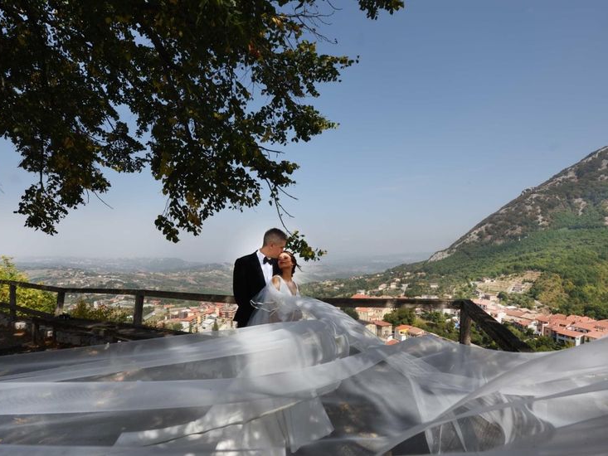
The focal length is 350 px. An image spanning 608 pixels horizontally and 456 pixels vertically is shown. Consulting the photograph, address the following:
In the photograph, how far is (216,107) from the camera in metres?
4.69

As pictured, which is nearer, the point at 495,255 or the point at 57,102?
the point at 57,102

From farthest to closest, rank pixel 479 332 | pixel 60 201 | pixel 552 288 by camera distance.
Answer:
pixel 552 288
pixel 60 201
pixel 479 332

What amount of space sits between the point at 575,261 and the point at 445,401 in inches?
1346

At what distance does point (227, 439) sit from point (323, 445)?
389mm

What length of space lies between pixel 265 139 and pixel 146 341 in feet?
14.2

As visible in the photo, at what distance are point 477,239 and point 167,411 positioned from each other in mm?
45399

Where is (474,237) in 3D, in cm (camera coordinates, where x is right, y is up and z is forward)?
(2081, -115, 4175)

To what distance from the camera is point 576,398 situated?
951 millimetres

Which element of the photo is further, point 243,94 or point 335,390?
point 243,94

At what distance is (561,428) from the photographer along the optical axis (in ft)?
2.86

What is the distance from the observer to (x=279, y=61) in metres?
5.60

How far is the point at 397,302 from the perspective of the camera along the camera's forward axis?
4.06 meters

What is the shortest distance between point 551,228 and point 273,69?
48.1 meters

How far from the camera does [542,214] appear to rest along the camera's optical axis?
4462 centimetres

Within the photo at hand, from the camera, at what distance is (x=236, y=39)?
3251 millimetres

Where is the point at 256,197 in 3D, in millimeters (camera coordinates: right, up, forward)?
(-623, 404, 4662)

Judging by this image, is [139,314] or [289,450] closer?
[289,450]

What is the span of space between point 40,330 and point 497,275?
2743 cm

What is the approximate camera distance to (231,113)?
5211mm

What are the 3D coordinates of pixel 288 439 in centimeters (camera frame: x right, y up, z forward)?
(-7, -90, 149)

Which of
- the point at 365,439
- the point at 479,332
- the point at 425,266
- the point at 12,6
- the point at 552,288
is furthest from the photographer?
the point at 425,266

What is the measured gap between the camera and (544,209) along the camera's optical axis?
4565cm
